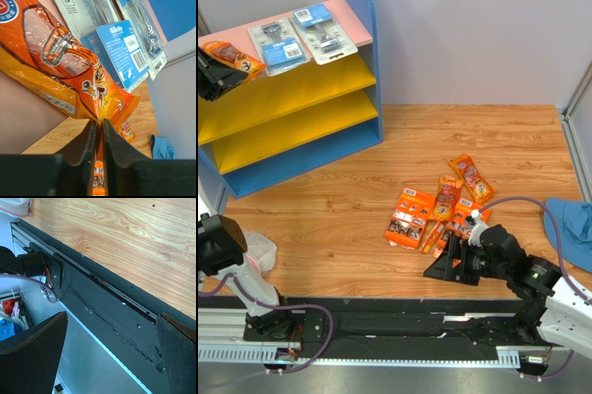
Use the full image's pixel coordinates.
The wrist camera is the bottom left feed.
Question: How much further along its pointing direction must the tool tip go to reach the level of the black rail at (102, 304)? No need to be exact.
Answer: 5 inches in the pointing direction.

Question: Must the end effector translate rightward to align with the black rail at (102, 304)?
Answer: nope

